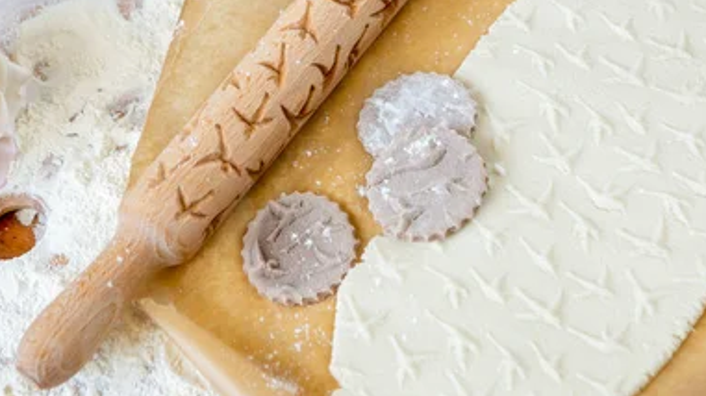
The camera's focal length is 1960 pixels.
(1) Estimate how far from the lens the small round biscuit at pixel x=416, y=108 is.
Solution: Somewhere near 101.3 cm.
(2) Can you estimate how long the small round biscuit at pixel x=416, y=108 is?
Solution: 6.0 cm end to end.
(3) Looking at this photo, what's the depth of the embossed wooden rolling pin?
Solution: 99.5 cm.
